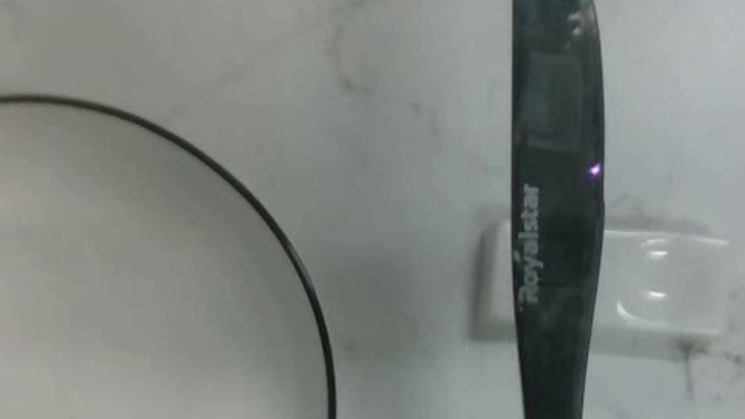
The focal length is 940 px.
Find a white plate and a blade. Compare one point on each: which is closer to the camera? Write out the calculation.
White plate: at (115, 377), depth: about 31.2 cm
Blade: at (557, 117), depth: about 16.5 cm
Comparison: 16.5 < 31.2
Closer to the camera: blade
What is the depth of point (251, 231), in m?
0.311
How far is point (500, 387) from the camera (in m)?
0.313
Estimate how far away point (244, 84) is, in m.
0.316
